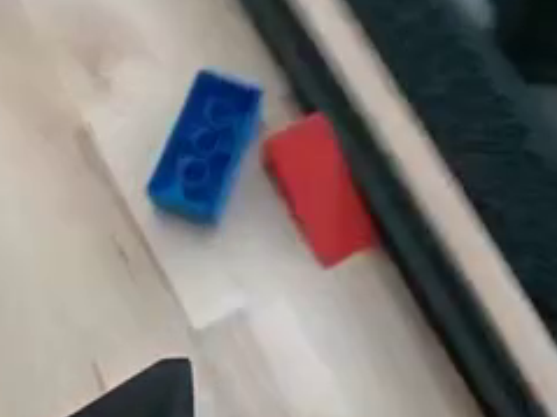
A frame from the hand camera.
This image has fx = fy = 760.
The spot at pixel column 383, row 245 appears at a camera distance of 35 cm.
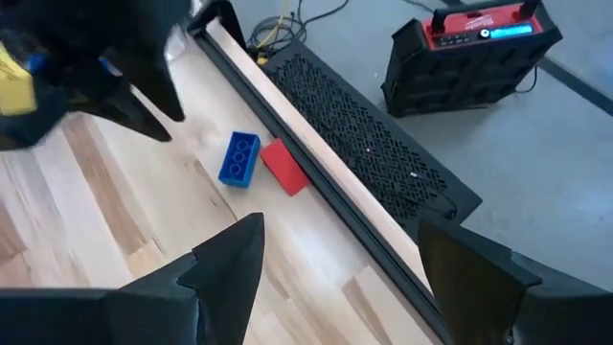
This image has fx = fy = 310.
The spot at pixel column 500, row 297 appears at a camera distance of 7 cm.
